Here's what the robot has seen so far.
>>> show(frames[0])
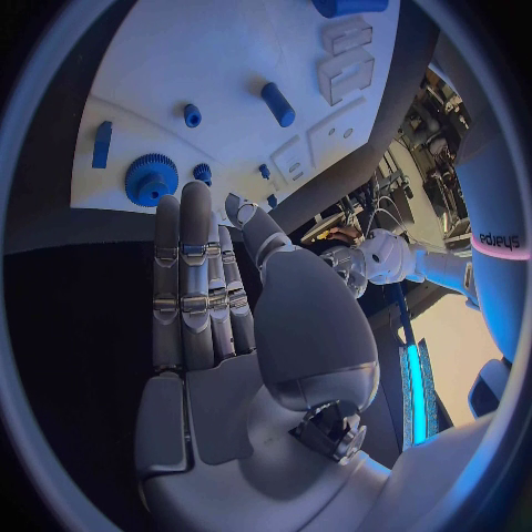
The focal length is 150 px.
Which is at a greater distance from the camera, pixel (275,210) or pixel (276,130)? pixel (275,210)
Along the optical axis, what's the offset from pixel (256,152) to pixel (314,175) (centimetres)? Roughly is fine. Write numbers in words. thirteen centimetres
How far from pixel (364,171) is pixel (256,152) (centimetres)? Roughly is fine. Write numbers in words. fifty centimetres
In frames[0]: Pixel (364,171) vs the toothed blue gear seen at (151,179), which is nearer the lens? the toothed blue gear seen at (151,179)
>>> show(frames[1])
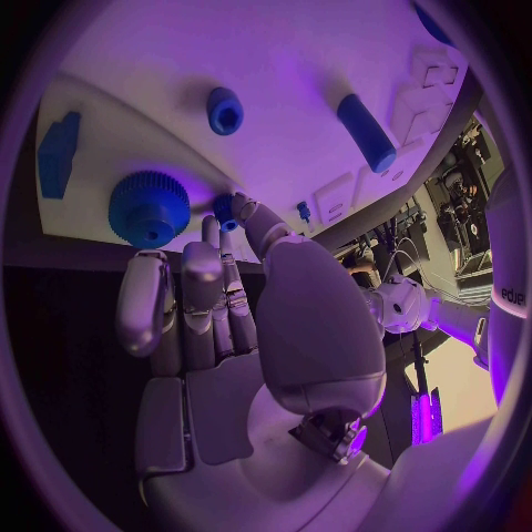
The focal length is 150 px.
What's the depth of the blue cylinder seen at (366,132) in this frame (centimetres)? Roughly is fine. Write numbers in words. five centimetres
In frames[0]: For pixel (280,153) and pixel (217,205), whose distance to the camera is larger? pixel (217,205)
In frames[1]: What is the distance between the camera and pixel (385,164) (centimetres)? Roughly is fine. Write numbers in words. five centimetres
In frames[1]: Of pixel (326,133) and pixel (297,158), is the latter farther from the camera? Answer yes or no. yes
